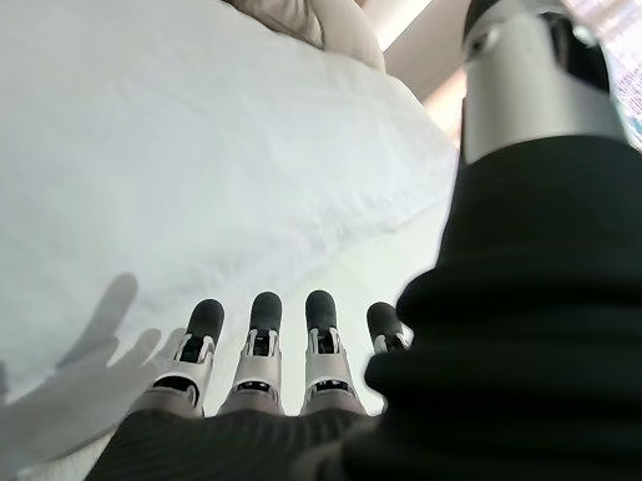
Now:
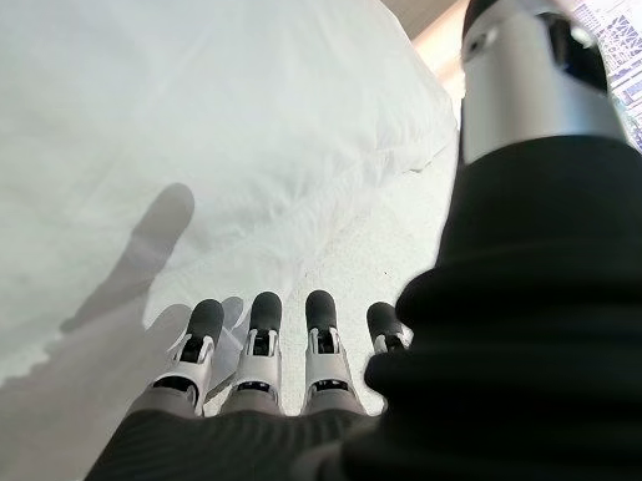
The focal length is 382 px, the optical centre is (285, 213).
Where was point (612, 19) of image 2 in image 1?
[638, 62]
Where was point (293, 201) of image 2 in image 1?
[243, 274]
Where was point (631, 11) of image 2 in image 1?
out of view
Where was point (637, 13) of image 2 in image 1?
out of view
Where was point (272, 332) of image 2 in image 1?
on the gripper
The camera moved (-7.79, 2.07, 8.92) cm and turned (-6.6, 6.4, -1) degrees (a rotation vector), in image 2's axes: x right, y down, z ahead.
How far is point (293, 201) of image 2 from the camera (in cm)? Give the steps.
In image 1: (243, 274)
Lens distortion: small
With the camera's turn undone = (243, 274) rotated by (6.6, -6.4, 1) degrees = (199, 229)
Parallax in x = 199 - 293 = -94 px
Pixels from centre = 199 - 285 = -86 px
Depth = (focal length * move right - pixels from centre * move ahead) / parallax = (382 * (-7.79) - (-86) * 8.92) / (-94) = (-2975.78 - (-767.12)) / (-94) = -2208.66 / (-94) = 23.5 cm
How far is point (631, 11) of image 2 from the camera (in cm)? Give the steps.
In image 1: out of view, so can't triangulate
Depth ≈ 188.5 cm
